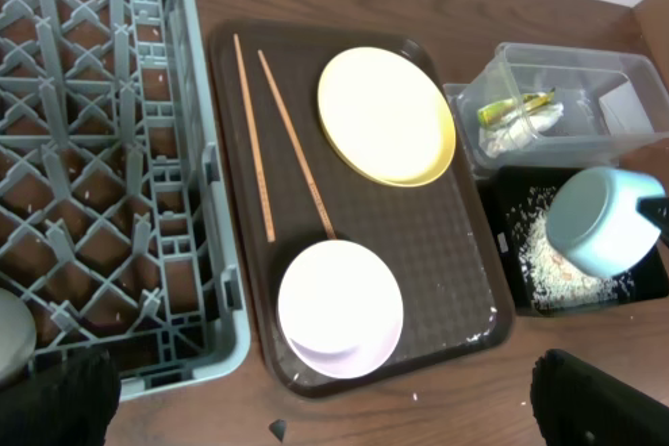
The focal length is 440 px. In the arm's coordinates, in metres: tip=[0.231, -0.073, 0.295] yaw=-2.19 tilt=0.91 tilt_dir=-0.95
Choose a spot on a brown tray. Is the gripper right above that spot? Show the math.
Brown tray: at (419, 226)
Going straight down, the gripper lands at: (185, 388)
Offset right in the image ~ 0.252 m
Offset up in the image ~ 0.181 m
Image right, in the arm's axes = (cos(yaw), sin(yaw)) = (cos(-2.19), sin(-2.19)) = (-0.580, -0.814)
Image up, in the arm's axes = (-sin(yaw), cos(yaw)) = (0.814, -0.580)
Move = offset right * image right + offset up * image up = 0.252 * (-0.580, -0.814) + 0.181 * (0.814, -0.580) = (0.001, -0.310) m
Target = tip + move = (0.231, -0.073) + (0.001, -0.310) = (0.232, -0.383) m
Distance to move = sqrt(0.001**2 + (-0.310)**2) = 0.310 m
Lined up (within 0.02 m)? 0.310 >= 0.02, so no
